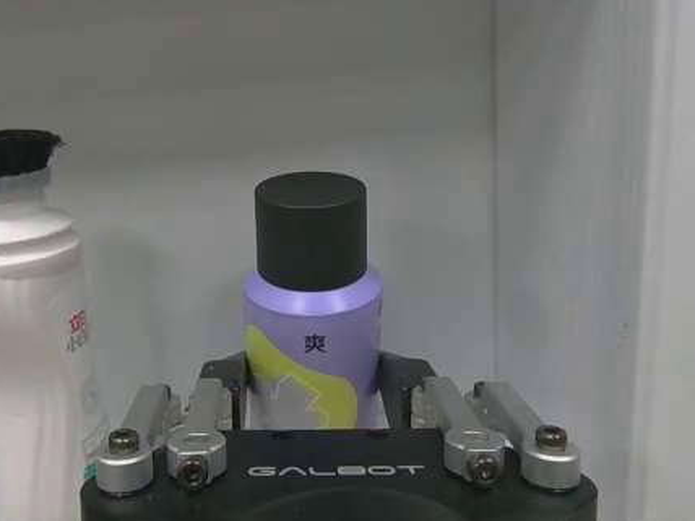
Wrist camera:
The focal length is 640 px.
What's the z-distance of pixel 500,106 from the camera?
A) 5 inches
B) 10 inches
C) 19 inches
D) 36 inches
B) 10 inches
What's the z-distance of pixel 450,64 from the camera?
A) 5 inches
B) 3 inches
C) 10 inches
D) 1 inch
C) 10 inches
What's the z-distance of pixel 348,331 from the camera?
A) 15 inches
B) 8 inches
B) 8 inches
What's the z-distance of pixel 604,23 from the camera?
A) 12 inches
B) 37 inches
C) 21 inches
D) 7 inches
D) 7 inches
What's the z-distance of pixel 146,80 from the camera?
A) 9 inches
B) 5 inches
A) 9 inches
What's the z-distance of pixel 93,208 from the camera?
A) 7 inches
B) 9 inches
C) 14 inches
D) 20 inches
B) 9 inches
How far back from the lens is pixel 562,189?
A) 8 inches
B) 18 inches
A) 8 inches
